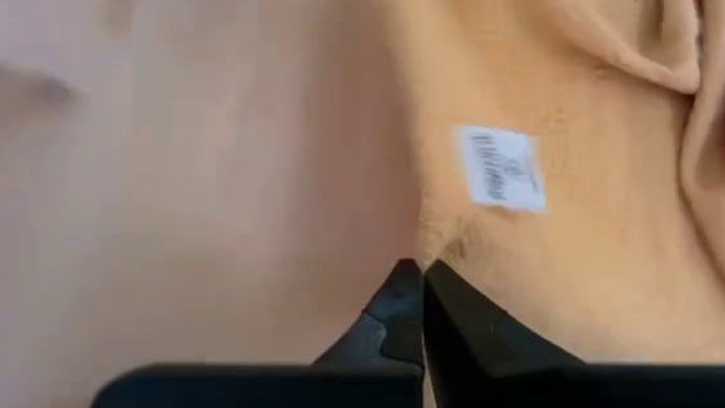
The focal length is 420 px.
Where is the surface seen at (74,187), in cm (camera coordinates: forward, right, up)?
(13.1, -8.7, 0.5)

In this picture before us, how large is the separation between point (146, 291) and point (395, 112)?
0.114m

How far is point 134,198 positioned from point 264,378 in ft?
0.401

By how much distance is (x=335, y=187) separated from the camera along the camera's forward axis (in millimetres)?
164

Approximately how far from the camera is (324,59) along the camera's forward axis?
170 mm

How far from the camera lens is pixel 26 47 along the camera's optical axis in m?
0.132

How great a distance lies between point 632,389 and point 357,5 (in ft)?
0.586

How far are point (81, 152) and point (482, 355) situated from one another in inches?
5.21

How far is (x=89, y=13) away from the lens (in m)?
0.140

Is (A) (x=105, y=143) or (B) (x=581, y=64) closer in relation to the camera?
(A) (x=105, y=143)

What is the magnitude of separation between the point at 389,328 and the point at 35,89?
0.434 feet

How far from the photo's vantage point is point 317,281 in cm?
15.6

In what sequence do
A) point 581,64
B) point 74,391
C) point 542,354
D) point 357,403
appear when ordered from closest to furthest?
point 357,403, point 542,354, point 74,391, point 581,64

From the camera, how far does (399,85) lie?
7.12 inches

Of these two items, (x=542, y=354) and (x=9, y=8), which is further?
(x=9, y=8)

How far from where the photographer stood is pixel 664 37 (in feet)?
0.695

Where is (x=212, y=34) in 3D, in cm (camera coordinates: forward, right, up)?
(15.4, -5.4, 6.1)

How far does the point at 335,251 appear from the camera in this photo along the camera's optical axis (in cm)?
16.0

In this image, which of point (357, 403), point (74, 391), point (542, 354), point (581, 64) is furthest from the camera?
point (581, 64)

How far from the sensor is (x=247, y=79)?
157 mm

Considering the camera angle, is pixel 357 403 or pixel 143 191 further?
pixel 143 191

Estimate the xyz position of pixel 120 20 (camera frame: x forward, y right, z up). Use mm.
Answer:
(143, -80, 61)

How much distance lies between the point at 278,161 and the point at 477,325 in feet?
0.350
